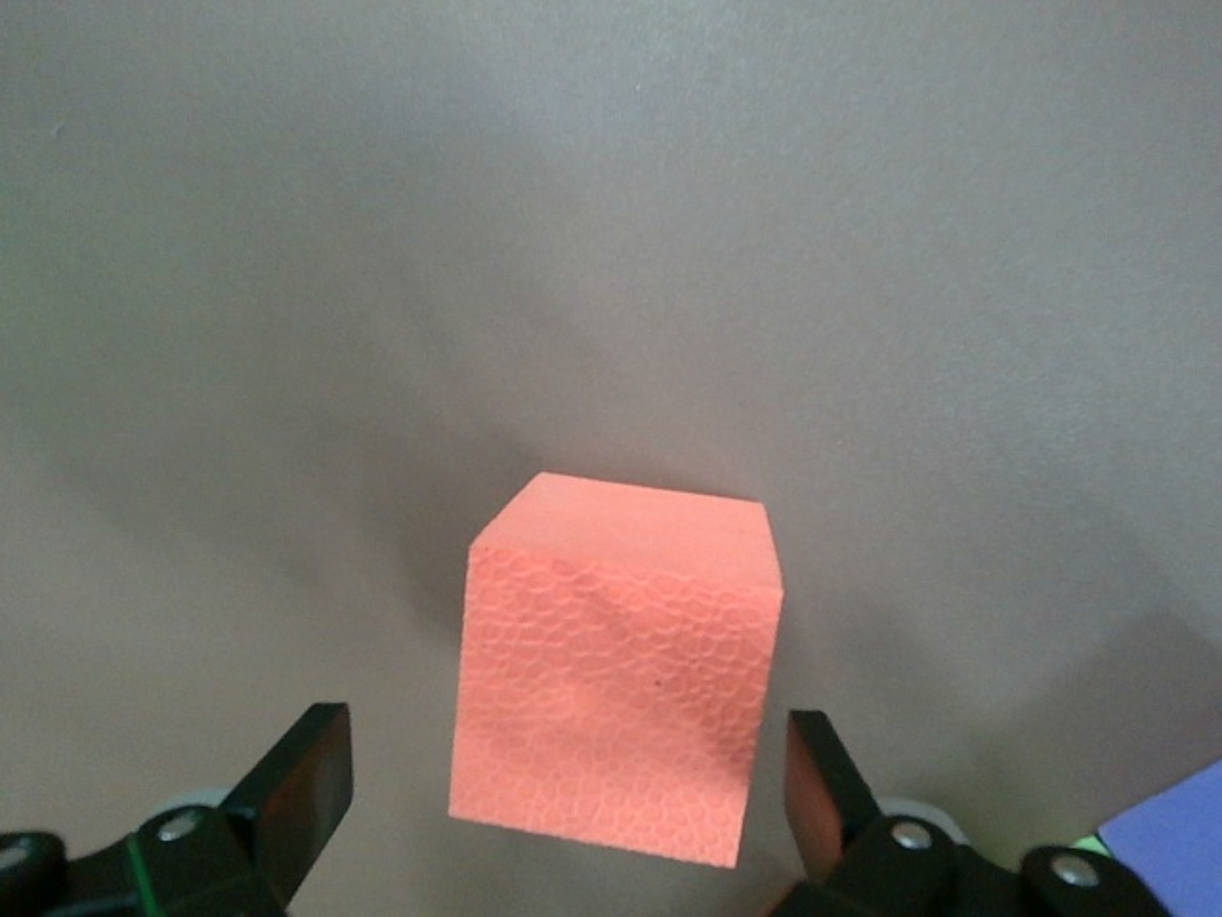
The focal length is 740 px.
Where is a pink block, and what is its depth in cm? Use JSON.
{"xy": [621, 616], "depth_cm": 13.2}
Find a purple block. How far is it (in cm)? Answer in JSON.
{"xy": [1169, 839], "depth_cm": 18.7}
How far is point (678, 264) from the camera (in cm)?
18.2
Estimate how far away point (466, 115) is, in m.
0.181
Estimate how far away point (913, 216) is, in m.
0.173
